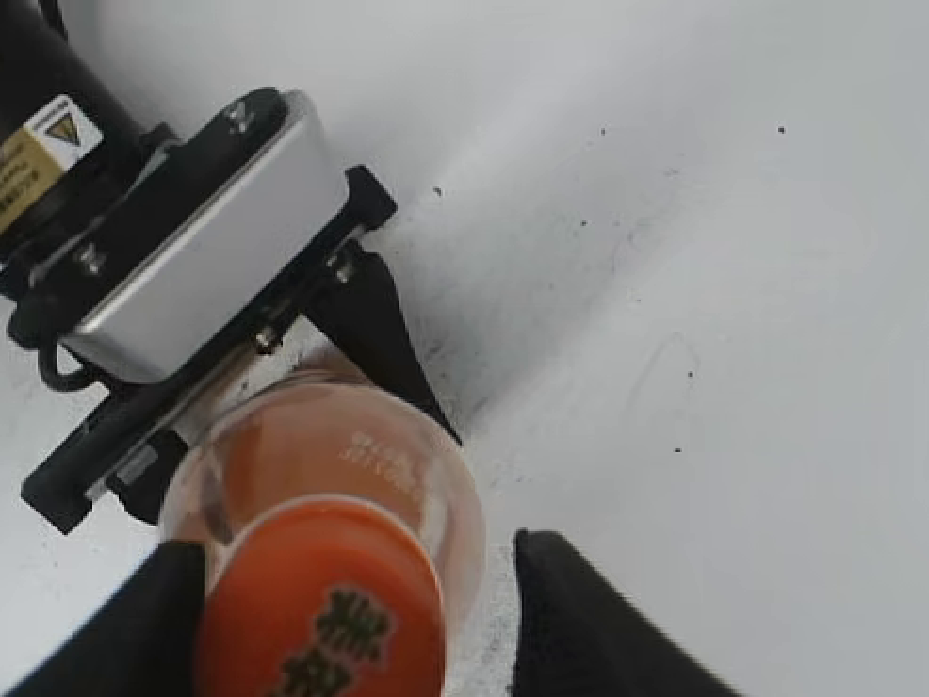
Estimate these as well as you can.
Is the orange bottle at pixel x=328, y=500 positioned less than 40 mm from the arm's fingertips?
yes
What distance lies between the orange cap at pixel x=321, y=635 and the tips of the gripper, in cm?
2.0
